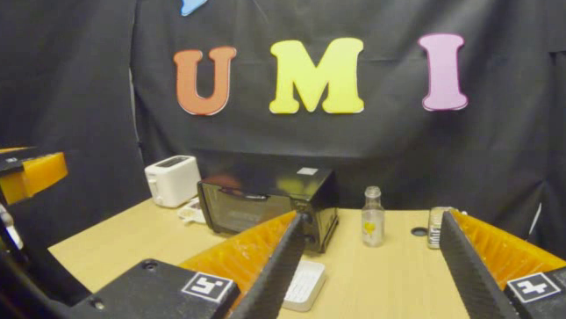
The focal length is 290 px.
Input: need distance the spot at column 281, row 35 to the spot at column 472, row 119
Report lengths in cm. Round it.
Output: approximately 81 cm
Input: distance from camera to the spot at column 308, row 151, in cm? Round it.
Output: approximately 106 cm
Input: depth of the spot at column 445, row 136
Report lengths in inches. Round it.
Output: approximately 33 in
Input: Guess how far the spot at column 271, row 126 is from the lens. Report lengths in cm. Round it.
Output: approximately 110 cm
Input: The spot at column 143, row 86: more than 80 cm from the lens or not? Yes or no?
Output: yes
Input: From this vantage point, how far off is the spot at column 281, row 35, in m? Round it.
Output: approximately 1.00 m
